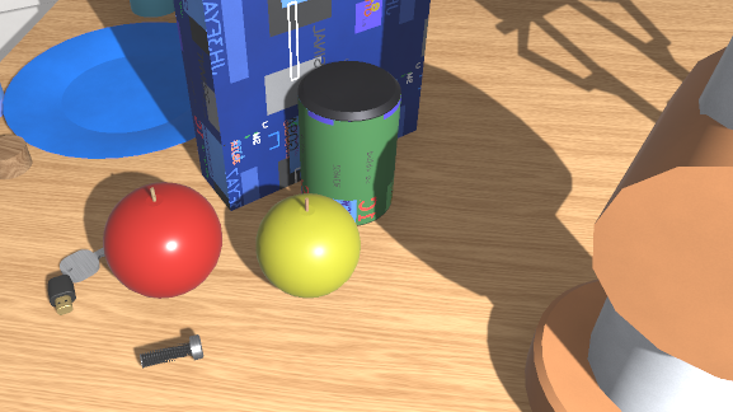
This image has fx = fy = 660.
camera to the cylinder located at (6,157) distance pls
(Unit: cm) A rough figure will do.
53 cm
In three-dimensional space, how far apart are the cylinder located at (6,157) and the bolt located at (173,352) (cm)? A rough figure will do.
25 cm
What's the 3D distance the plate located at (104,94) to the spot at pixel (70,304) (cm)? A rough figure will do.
27 cm
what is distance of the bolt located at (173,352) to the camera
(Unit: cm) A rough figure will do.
42 cm
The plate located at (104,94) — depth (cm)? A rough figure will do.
63 cm
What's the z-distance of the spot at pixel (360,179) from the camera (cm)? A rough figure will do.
48 cm
